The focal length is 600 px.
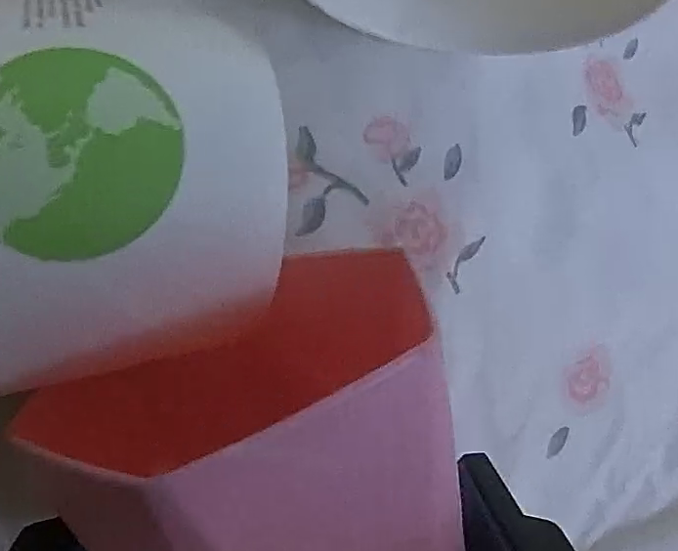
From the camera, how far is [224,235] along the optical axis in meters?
0.071

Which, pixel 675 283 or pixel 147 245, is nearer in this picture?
pixel 147 245

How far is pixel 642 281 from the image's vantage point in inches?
6.43

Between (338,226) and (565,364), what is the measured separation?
0.253 feet

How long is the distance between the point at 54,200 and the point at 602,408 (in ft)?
0.518

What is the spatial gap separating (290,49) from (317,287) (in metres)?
0.056

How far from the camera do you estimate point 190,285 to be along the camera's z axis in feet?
0.235

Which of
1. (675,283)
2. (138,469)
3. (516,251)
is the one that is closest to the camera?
(138,469)

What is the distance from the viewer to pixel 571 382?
0.157 meters

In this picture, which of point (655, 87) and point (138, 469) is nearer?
point (138, 469)

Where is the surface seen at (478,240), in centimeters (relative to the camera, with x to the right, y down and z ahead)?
(3.3, -0.8, 13.9)

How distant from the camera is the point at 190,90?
64mm

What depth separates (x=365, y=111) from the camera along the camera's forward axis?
0.406ft

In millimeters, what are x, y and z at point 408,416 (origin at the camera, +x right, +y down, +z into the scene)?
(9, 18, 76)

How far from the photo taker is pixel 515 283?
0.146 metres

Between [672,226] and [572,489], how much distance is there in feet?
0.281

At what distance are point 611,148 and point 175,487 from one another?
14.3 cm

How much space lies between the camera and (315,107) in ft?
0.394

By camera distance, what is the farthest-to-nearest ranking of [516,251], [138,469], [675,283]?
1. [675,283]
2. [516,251]
3. [138,469]

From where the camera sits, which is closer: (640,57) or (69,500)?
(69,500)

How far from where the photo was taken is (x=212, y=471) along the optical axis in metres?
0.064

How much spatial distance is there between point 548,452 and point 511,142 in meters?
0.085

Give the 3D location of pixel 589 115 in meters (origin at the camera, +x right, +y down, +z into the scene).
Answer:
(0.068, -0.043, 0.148)
